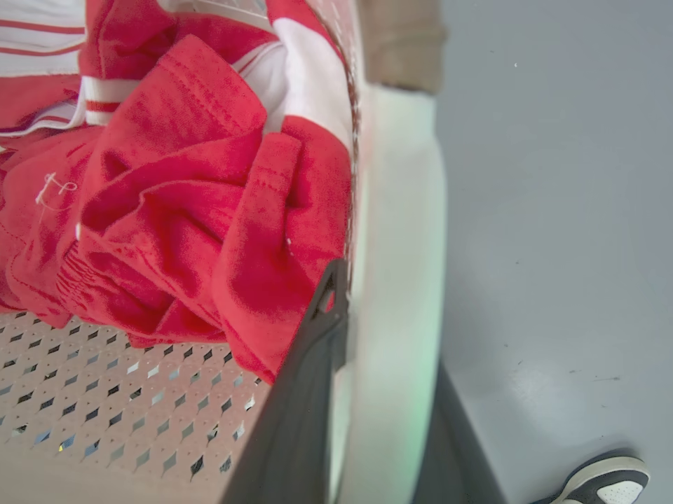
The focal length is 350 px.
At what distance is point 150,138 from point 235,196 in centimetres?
4.7

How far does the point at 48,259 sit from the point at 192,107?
0.384 ft

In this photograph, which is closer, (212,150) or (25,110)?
(212,150)

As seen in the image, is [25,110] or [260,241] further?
[25,110]

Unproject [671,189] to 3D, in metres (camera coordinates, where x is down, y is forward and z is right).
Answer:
(-0.053, 0.269, 0.283)

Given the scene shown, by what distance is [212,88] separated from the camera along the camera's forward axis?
14.7 centimetres

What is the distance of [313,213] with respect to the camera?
5.29 inches

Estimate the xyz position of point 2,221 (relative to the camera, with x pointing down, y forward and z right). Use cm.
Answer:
(-1.7, 19.6, -18.6)

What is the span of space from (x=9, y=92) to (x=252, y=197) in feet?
0.56

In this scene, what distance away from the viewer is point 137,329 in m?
0.16

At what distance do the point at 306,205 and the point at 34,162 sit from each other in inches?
5.98

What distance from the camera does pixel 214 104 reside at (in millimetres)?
147

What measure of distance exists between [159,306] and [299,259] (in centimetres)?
7.7

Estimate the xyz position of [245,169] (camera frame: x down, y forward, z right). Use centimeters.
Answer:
(-3.3, 14.1, -3.7)

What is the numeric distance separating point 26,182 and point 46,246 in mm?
35

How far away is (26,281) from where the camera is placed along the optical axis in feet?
0.63

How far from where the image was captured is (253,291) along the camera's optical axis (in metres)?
0.12

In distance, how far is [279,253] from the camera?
5.16 inches

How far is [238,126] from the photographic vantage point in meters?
0.15

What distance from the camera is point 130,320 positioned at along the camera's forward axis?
0.16 metres
